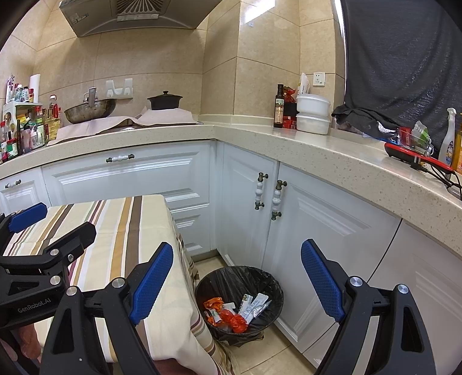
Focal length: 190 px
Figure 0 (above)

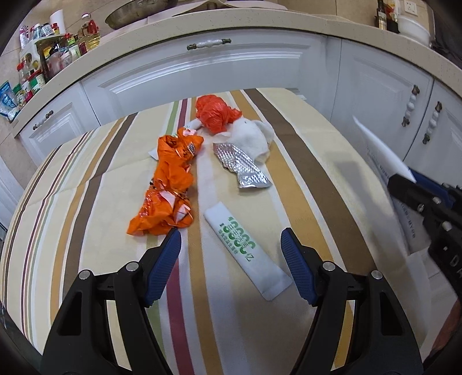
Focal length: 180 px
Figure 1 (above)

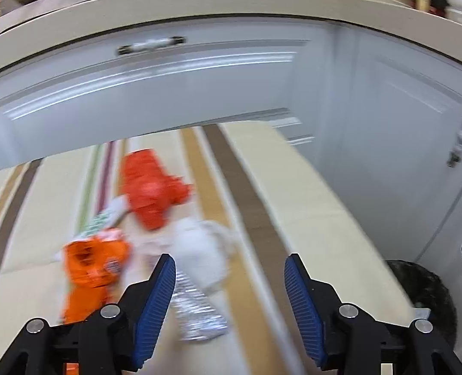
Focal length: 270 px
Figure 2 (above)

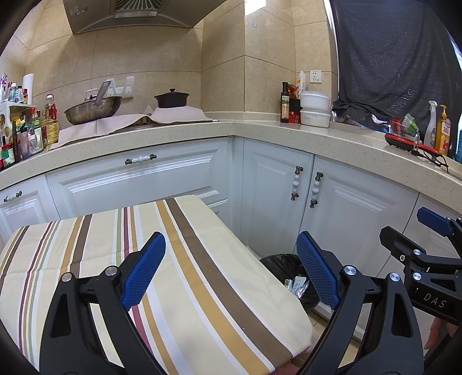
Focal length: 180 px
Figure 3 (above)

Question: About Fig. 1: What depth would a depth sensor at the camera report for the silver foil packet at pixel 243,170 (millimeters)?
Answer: 170

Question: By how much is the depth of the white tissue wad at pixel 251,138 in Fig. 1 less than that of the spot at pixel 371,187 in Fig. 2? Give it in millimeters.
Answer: 385

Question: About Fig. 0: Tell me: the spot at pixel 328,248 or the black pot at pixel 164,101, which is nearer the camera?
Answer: spot at pixel 328,248

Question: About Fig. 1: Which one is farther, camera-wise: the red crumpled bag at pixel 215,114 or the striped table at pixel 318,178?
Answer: red crumpled bag

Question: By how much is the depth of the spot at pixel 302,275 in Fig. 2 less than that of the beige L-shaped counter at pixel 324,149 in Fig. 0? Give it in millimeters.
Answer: 220

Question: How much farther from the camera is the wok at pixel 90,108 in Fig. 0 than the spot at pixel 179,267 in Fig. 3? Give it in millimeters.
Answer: 318

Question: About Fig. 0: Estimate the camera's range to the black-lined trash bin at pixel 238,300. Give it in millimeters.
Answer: 542

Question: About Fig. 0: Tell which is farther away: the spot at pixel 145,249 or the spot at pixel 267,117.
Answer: spot at pixel 267,117

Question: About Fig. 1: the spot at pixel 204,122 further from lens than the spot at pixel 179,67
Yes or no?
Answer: No

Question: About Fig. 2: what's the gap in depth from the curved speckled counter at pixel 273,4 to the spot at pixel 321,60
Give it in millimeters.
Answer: 136

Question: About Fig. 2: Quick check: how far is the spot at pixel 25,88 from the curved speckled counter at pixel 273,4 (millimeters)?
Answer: 476

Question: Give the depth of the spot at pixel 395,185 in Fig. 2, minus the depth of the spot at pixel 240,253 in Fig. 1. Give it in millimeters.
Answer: 370

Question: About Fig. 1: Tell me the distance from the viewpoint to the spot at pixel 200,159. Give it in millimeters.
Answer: 208

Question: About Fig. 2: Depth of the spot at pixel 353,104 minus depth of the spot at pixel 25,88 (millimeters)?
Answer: 213

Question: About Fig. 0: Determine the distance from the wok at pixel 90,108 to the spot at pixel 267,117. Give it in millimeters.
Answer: 912

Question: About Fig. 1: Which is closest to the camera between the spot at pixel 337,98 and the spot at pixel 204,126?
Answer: spot at pixel 204,126

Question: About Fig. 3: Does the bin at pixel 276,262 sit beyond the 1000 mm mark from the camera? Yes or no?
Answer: No

